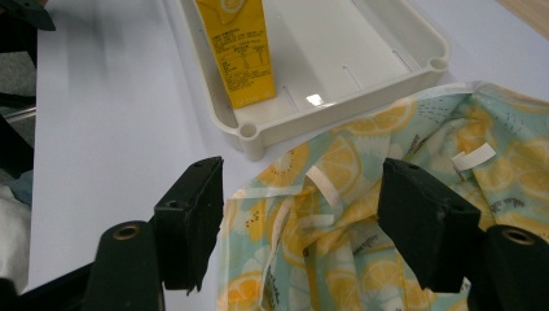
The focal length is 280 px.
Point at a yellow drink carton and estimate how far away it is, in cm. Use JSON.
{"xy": [233, 17], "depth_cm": 18.5}
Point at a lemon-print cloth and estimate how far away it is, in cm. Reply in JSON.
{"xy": [311, 258], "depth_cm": 15.5}
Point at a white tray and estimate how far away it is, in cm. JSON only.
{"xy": [360, 53], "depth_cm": 28.5}
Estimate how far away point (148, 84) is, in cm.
28.7
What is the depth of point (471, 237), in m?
0.068
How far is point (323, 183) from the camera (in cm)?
15.0
